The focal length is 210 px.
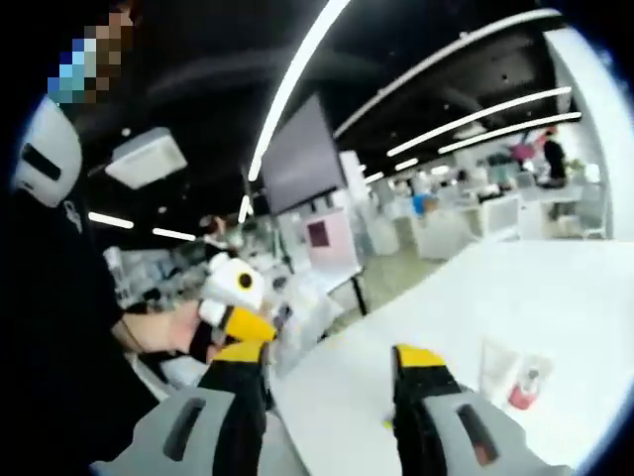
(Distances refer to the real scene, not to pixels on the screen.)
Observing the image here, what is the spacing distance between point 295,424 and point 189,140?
10.201 ft

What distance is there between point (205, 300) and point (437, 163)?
5552mm

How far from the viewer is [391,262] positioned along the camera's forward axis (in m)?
3.435

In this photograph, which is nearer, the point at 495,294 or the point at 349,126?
the point at 495,294

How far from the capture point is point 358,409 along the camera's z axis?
31.5 cm

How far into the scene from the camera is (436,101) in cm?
274.9

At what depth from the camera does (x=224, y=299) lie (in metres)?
0.231

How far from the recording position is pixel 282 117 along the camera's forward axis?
8.680 feet

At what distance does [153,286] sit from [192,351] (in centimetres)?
534.8

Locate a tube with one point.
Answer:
(523, 397)

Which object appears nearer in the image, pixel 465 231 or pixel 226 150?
pixel 465 231

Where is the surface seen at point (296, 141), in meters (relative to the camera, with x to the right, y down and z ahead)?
(-0.120, -0.399, 0.705)

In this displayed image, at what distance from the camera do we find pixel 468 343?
1.203ft

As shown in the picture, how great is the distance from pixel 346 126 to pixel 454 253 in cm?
283.8

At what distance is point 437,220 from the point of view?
8.037 feet

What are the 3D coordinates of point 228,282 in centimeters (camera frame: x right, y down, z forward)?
(-12.5, 4.2, 23.7)

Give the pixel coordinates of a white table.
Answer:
(555, 297)

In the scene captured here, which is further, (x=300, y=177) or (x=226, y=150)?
(x=226, y=150)

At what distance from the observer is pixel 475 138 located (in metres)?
3.564
